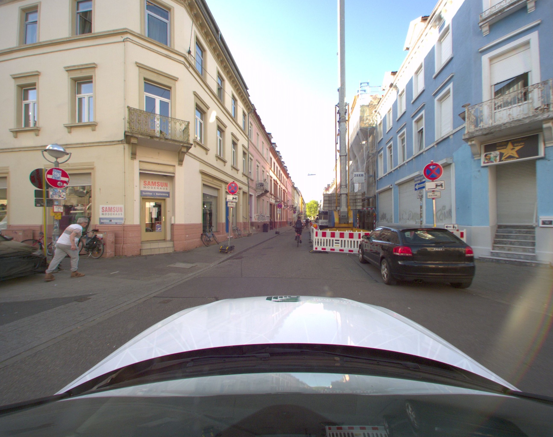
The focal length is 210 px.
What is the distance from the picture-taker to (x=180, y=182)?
377 inches

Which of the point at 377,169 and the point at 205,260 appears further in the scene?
the point at 377,169

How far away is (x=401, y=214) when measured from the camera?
14.0 metres

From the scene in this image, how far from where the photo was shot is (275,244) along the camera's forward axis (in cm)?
1316

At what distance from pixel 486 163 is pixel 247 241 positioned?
12.2m

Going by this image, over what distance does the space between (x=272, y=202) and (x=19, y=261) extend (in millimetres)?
27069

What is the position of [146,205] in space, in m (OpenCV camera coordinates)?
(-6.32, -0.55, 9.72)

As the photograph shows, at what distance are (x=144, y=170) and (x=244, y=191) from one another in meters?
9.89

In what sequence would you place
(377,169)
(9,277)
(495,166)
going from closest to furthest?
(9,277) → (495,166) → (377,169)

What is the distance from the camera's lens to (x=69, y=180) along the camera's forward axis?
6.34m

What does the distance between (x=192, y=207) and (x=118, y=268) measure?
4.45 meters

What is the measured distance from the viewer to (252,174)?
21.0 metres

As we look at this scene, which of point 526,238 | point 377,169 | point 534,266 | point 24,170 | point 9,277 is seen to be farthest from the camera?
point 377,169

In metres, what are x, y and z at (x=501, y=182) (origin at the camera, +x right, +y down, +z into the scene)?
(8.58, -1.35, 8.03)

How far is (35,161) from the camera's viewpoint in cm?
912

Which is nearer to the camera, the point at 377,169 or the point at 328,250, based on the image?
the point at 328,250

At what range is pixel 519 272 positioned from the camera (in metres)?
5.83

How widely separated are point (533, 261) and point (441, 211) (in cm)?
353

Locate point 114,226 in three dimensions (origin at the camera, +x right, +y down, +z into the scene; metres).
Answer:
(-6.77, 0.37, 8.46)

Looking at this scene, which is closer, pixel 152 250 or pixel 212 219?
pixel 152 250

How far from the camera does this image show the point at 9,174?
9381 millimetres

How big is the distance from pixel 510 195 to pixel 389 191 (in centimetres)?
848

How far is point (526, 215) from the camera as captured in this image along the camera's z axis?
24.6 ft
